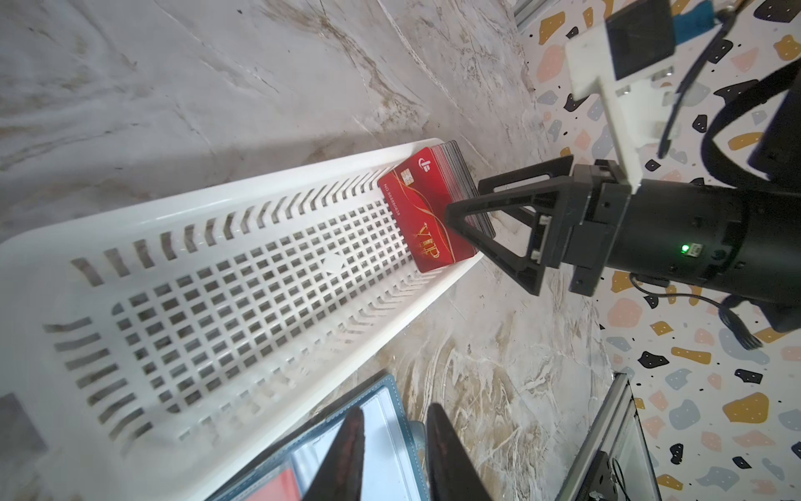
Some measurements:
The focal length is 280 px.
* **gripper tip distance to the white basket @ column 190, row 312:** 120 millimetres
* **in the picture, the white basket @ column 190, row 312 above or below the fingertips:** above
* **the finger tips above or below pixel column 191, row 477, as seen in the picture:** above
